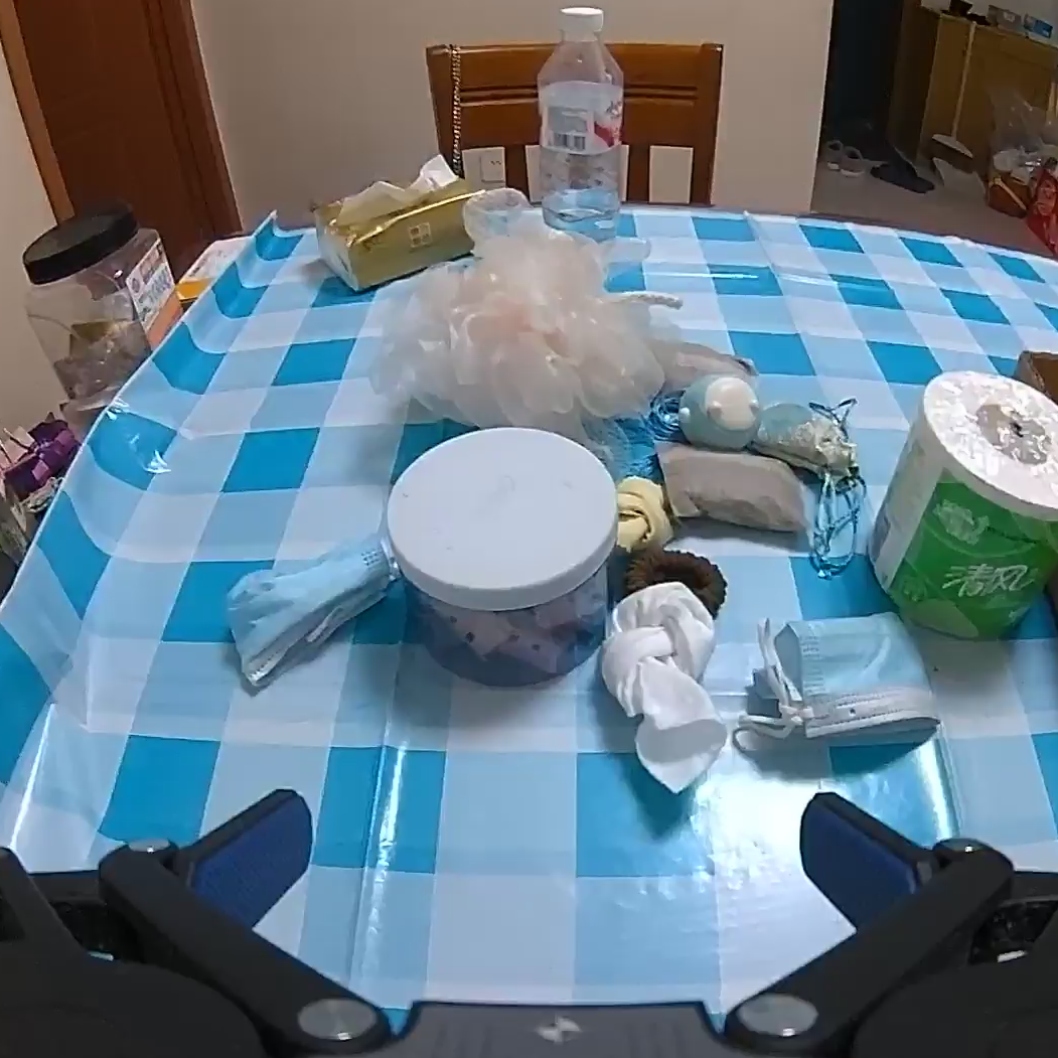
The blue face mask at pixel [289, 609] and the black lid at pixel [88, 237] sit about 335 millimeters from each other.
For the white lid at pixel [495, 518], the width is 97 millimeters.
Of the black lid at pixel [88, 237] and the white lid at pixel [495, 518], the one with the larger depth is the black lid.
